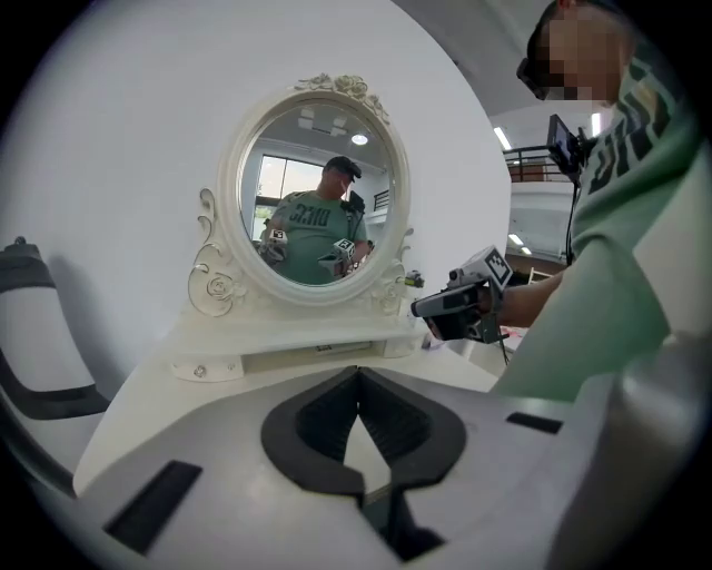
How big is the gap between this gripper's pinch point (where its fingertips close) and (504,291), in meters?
0.288

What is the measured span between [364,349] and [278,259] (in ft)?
1.226

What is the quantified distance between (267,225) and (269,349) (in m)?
0.299

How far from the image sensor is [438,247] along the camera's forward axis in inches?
24.80

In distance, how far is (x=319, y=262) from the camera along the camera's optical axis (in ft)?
1.546

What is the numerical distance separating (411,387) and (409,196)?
57.2 cm

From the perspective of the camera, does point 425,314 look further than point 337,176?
No

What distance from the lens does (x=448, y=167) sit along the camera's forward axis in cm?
57.5

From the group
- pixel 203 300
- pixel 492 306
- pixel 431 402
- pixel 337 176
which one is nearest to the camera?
pixel 431 402

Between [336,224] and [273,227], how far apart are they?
0.176 m

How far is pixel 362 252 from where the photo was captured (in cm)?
51.7

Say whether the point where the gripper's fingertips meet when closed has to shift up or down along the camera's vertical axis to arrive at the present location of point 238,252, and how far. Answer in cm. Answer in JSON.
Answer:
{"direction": "up", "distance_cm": 13.1}

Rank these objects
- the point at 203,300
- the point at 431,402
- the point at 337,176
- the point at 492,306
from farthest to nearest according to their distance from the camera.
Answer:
the point at 337,176
the point at 203,300
the point at 492,306
the point at 431,402

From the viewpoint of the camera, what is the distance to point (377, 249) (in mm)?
524

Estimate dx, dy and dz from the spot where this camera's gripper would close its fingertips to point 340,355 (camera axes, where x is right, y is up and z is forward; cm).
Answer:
(-5.6, -15.9, 37.1)

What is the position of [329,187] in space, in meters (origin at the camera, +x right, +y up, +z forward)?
(-0.076, 0.277, 0.431)

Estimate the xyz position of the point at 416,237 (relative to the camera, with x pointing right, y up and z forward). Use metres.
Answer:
(0.210, 0.168, 0.557)

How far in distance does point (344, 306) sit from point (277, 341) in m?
0.220

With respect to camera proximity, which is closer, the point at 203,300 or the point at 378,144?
the point at 203,300

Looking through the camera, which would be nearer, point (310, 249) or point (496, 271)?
point (496, 271)

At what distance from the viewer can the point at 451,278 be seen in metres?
0.315

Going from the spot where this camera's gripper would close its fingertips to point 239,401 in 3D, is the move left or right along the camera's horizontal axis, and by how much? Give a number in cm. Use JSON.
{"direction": "left", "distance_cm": 6.0}

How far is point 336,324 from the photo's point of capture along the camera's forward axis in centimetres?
47.5

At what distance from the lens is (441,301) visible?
0.247 metres

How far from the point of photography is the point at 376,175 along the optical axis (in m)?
0.468

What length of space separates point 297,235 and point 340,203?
0.157 m

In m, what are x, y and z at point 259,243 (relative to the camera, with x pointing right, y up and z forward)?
(-0.244, 0.106, 0.379)
